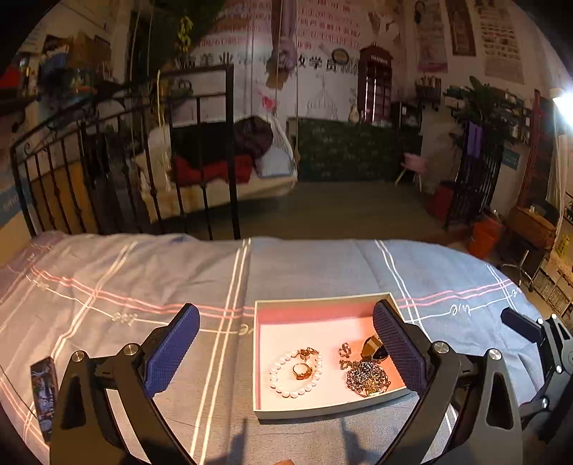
Is the separation between point (439, 162) and the camera under 110 centimeters? True or false? -> false
Relative to the camera, is point (201, 416) nearer than point (211, 313)? True or false? -> true
Which one's further back, point (337, 61) or point (365, 214)? -> Point (337, 61).
Please compute the straight-line distance between point (337, 61) and point (211, 313). Give it in centimetres. -> Somewhere around 314 centimeters.
Point (385, 77): more than 500 centimeters from the lens or not? True or false? -> false
camera to point (343, 202) distance pls
Give it in centimetres. -> Somewhere near 200 centimeters.
distance from point (365, 214) to point (343, 202) (centimetres)? -> The distance is about 27 centimeters.
